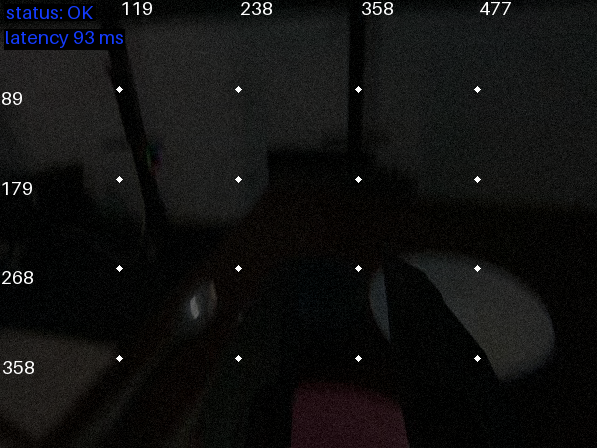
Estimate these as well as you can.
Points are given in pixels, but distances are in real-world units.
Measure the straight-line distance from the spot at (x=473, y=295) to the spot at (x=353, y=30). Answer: The real-world distance between the spot at (x=473, y=295) and the spot at (x=353, y=30) is approximately 0.989 m.
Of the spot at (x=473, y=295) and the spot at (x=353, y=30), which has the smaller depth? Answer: Looking at the spot at (x=473, y=295) and the spot at (x=353, y=30), what sits nearer the lens is the spot at (x=473, y=295).
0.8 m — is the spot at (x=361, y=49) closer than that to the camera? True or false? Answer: false
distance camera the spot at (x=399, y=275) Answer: The camera is separated from the spot at (x=399, y=275) by 0.094 m.
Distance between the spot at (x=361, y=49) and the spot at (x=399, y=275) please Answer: Measured in 3D, the distance from the spot at (x=361, y=49) to the spot at (x=399, y=275) is 1.222 m.
